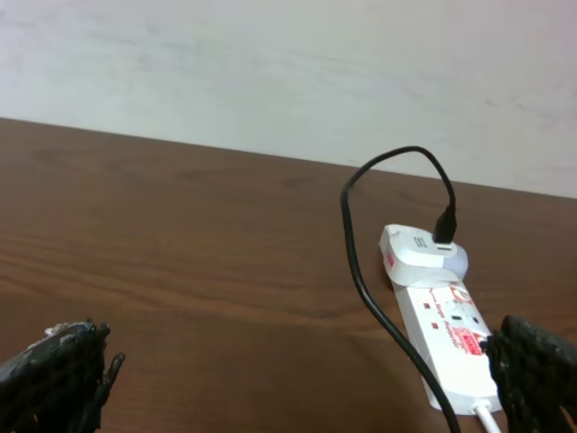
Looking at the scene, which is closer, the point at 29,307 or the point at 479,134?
the point at 29,307

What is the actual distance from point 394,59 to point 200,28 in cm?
26.9

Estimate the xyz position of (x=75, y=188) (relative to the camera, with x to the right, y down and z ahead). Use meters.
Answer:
(-0.249, -0.033, 0.454)

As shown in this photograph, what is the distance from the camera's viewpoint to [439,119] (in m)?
0.579

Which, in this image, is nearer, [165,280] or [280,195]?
[165,280]

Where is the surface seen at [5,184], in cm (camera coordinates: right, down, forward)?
(-32.1, -3.6, 44.0)

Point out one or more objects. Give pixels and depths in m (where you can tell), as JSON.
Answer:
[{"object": "white adapter", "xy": [420, 254], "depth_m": 0.338}, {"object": "black cable", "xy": [363, 290]}, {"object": "socket", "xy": [450, 331], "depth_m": 0.306}]

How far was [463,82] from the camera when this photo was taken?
55.0 centimetres

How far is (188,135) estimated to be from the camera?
600mm

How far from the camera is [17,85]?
1.843ft

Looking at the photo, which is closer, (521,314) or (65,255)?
(65,255)

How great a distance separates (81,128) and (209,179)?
0.245m

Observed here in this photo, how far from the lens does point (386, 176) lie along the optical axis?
61.6 centimetres

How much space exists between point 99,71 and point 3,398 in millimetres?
583

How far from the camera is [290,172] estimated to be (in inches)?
22.38

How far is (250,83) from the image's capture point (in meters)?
0.559

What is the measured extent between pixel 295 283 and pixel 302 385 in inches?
4.19

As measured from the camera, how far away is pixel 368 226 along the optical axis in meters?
0.478
